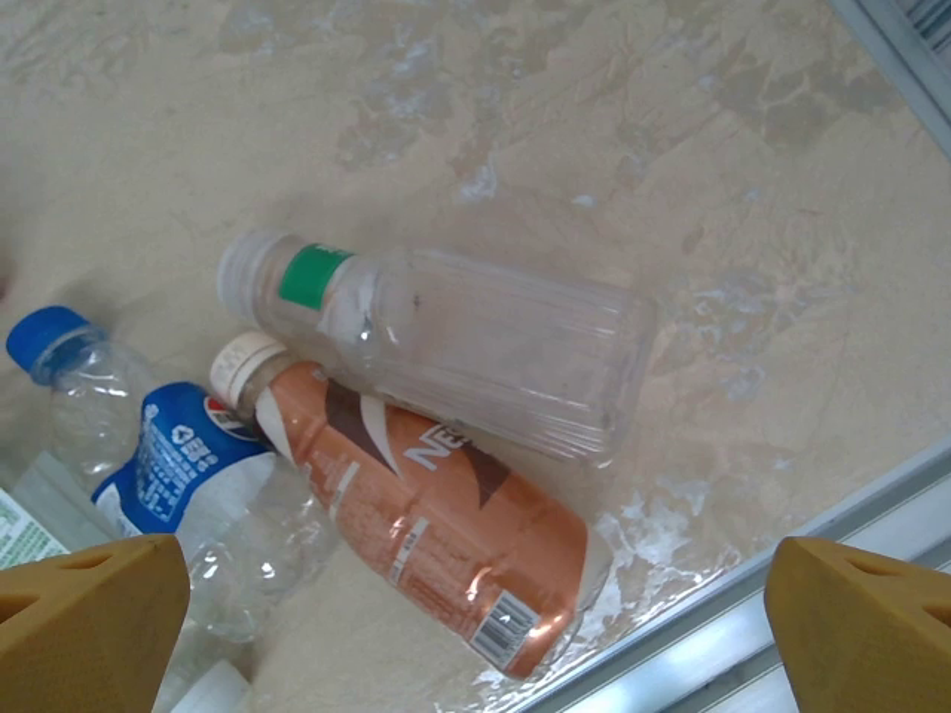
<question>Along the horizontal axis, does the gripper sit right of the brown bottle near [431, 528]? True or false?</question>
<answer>True</answer>
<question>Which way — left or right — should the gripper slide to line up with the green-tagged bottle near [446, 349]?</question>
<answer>Left</answer>
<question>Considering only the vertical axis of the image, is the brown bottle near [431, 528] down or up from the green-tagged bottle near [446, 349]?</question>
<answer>Down</answer>
